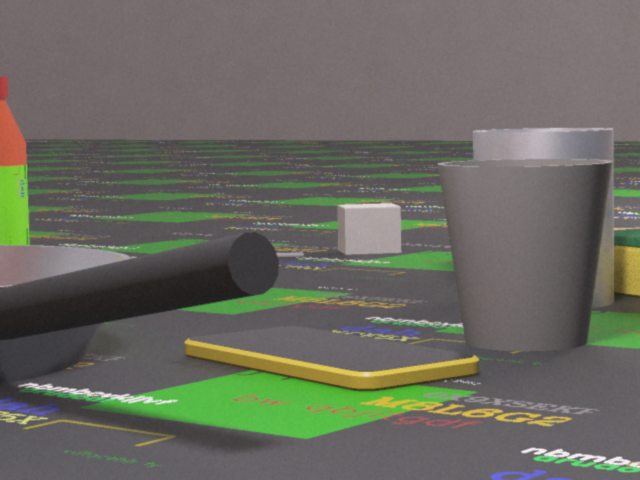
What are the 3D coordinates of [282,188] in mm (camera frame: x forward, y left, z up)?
(2218, 48, 66)

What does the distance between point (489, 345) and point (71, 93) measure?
4.150 metres

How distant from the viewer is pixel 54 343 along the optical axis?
762 mm

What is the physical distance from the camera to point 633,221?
1574 mm

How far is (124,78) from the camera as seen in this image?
4740 mm

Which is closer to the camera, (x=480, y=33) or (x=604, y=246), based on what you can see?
(x=604, y=246)

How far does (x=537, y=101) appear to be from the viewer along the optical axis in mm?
3949

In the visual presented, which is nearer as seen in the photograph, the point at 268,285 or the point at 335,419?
the point at 268,285

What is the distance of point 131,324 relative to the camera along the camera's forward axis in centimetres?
93.5

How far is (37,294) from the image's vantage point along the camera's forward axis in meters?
0.683

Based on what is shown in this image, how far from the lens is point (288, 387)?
2.383 feet

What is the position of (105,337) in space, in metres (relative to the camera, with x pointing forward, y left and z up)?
(0.886, 0.109, -0.050)

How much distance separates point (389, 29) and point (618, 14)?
2.024 feet

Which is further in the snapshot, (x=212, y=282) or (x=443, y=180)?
(x=443, y=180)

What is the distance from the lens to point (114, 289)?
639mm

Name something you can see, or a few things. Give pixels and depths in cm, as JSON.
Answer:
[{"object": "cup", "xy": [525, 248], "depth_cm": 80.2}, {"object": "phone", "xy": [333, 358], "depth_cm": 74.9}]

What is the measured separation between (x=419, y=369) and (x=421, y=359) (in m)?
0.017

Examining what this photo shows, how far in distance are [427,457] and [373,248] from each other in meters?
0.726
